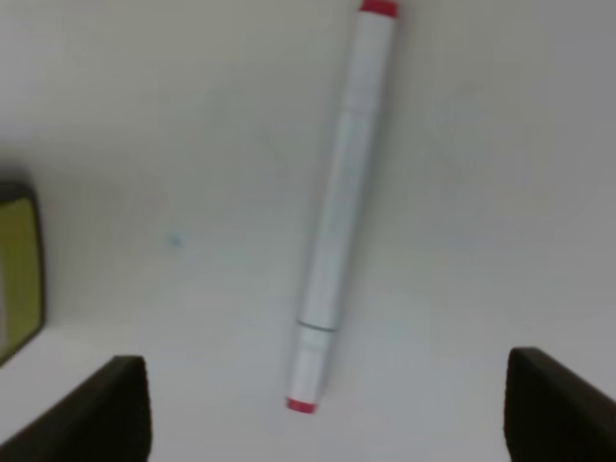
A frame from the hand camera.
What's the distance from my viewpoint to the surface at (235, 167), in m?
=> 0.219 m
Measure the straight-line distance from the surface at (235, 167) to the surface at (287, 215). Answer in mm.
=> 27 mm
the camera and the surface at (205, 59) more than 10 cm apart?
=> yes
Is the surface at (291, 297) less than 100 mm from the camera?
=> no
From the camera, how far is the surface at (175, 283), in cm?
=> 22.9 cm
